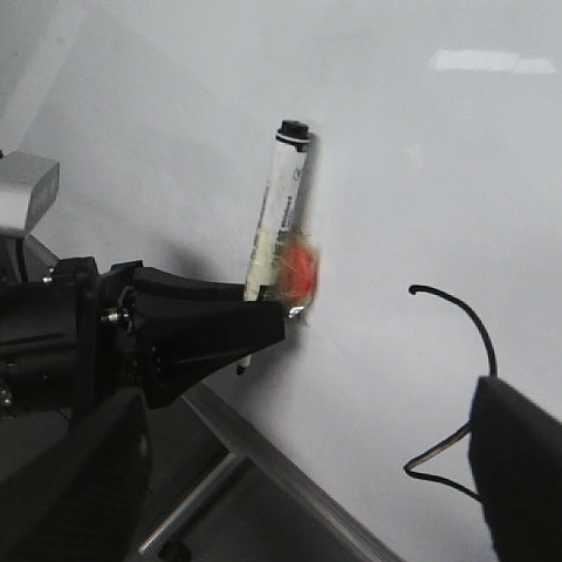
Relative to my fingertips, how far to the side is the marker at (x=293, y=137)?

0.2 in left

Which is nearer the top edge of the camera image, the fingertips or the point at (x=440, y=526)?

the fingertips

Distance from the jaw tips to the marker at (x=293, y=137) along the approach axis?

about 6.4 in

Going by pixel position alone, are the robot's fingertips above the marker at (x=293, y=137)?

no

